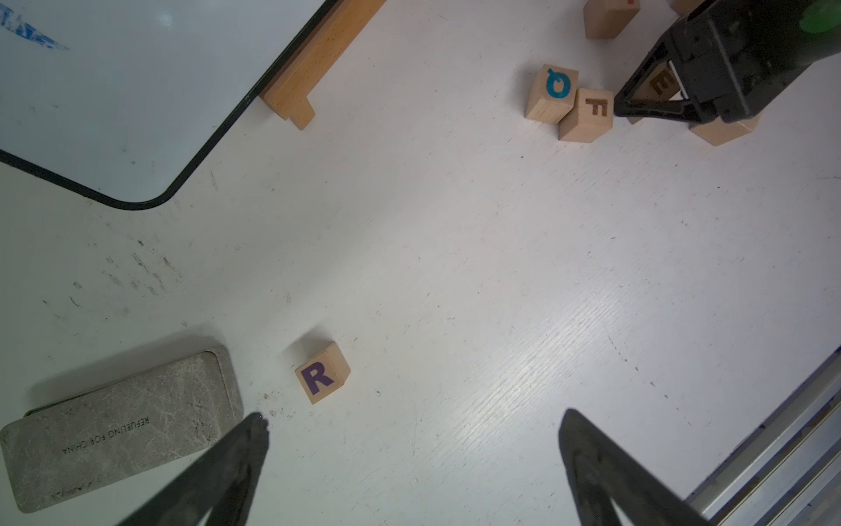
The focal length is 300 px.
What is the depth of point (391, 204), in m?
0.265
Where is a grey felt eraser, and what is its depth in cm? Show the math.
Pixel: (122, 428)
Opposite edges: (103, 387), (135, 475)
Span in pixels = √((135 - 103)² + (475 - 387)²) = 94 px
Actual span ≈ 6.6 cm
Depth = focal length × actual span / span in pixels = 300 × 6.6 / 94 = 21.1 cm
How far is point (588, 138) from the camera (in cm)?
25.9
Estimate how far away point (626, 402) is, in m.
0.262
